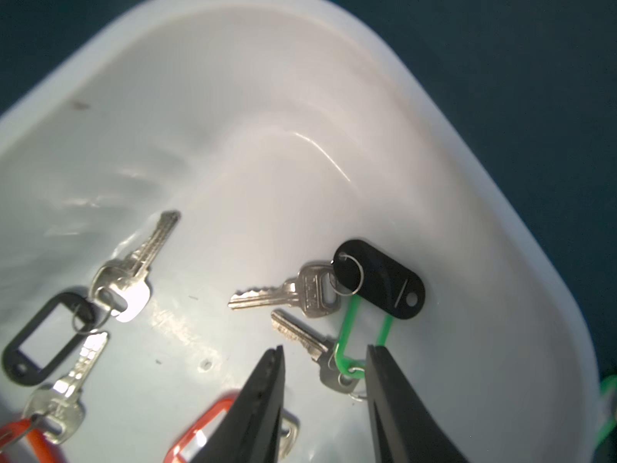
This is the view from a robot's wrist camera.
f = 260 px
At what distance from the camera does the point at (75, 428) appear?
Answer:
0.130m
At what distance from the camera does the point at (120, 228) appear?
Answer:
0.110m
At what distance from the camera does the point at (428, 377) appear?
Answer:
0.125m
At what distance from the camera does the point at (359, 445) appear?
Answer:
0.132m
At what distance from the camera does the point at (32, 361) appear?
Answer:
0.124m
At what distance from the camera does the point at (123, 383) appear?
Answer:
0.130m
